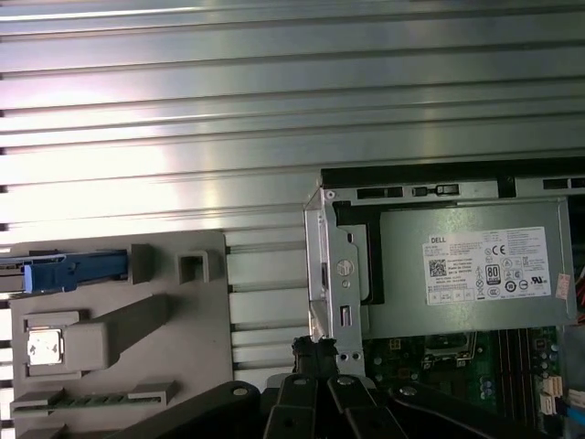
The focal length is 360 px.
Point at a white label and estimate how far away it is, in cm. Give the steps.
Location: (490, 264)
Edge pixels: (425, 270), (547, 260)
Size in pixels = sqrt((547 - 425)**2 + (270 - 260)**2) = 122 px
True size ~ 7.6 cm
Depth = focal length * true size / size in pixels = 360 * 7.6 / 122 = 22.4 cm
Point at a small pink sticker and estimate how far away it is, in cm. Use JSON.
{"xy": [563, 283], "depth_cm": 21.8}
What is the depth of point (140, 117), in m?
0.376
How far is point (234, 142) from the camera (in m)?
0.377
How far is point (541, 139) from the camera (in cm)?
38.4
